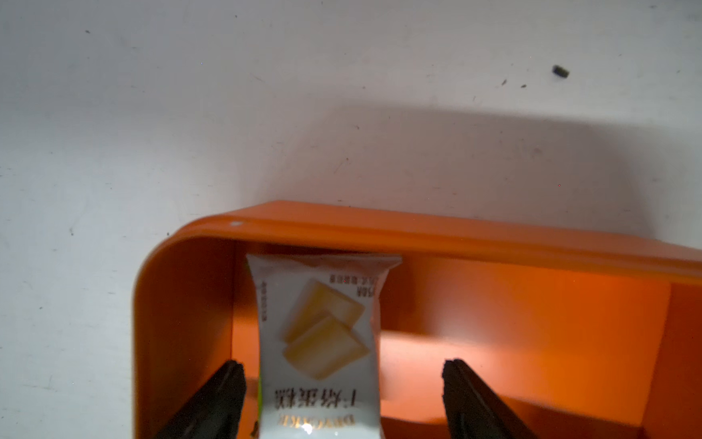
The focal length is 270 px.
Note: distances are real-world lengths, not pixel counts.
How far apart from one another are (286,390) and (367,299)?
0.132 feet

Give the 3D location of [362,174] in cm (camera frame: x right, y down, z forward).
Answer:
(0.5, -1.8, 11.6)

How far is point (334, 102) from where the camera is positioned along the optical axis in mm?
112

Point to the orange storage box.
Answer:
(422, 232)

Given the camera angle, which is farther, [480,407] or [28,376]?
[28,376]

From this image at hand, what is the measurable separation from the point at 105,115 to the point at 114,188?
31 mm

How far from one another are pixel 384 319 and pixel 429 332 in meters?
0.021

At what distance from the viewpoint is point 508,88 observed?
0.107 meters

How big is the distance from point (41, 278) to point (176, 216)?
3.21 inches

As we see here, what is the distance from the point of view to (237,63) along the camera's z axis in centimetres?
11.3

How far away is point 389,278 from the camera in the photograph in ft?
0.394

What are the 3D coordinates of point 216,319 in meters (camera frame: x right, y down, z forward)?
(-0.056, 0.039, 0.111)

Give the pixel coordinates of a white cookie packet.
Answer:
(318, 344)

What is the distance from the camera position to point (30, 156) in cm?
12.4

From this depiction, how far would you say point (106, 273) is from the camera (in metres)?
0.129

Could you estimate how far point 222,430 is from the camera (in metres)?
0.081

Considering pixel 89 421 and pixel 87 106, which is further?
pixel 89 421

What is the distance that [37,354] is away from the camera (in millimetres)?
138

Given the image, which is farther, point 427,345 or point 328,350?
point 427,345
